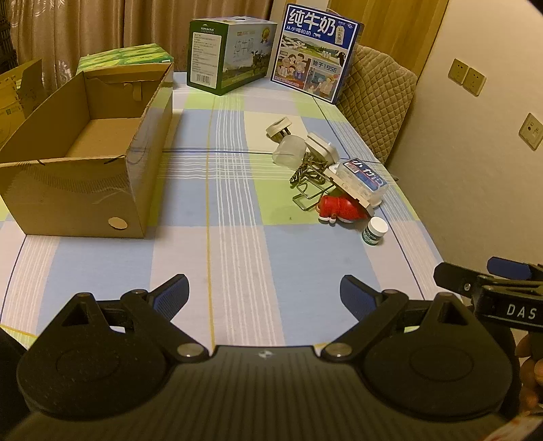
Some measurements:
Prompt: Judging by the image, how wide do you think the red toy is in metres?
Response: Around 0.037 metres.

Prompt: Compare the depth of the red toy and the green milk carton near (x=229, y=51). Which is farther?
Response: The green milk carton.

